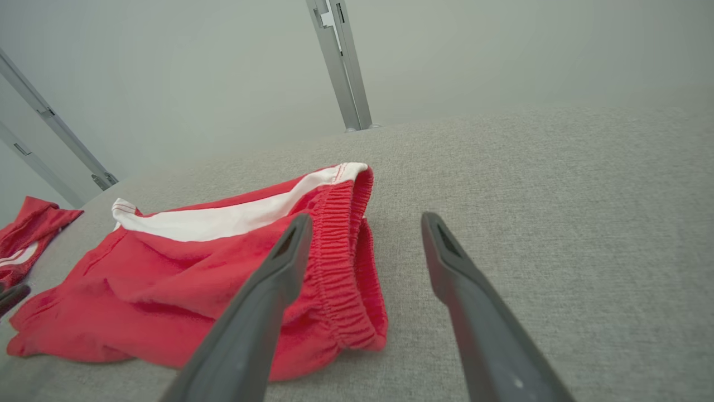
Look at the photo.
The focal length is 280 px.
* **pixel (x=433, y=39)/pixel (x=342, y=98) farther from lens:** pixel (x=342, y=98)
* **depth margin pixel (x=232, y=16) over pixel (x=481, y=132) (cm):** 29.7
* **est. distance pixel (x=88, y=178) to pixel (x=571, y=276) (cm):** 142.0
